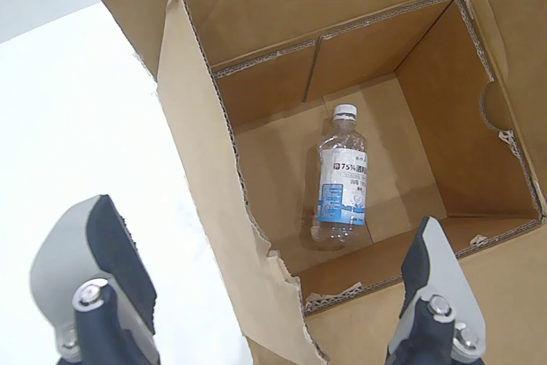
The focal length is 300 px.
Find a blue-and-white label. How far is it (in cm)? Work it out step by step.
Pixel: (342, 182)
Edge pixels: (340, 223), (345, 148)
Size in the image = √((345 - 340)² + (223 - 148)²) = 75 px
Real size ≈ 9.0 cm
Distance = focal length · real size / size in the image = 300 · 9.0 / 75 = 36.0 cm
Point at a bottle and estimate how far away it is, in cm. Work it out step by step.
Pixel: (339, 216)
Edge pixels: (335, 248), (347, 104)
Size in the image = √((347 - 335)² + (248 - 104)²) = 144 px
Real size ≈ 18.5 cm
Distance = focal length · real size / size in the image = 300 · 18.5 / 144 = 38.5 cm
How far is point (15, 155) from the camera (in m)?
0.417
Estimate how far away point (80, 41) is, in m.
0.426
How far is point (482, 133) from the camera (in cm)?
30.6
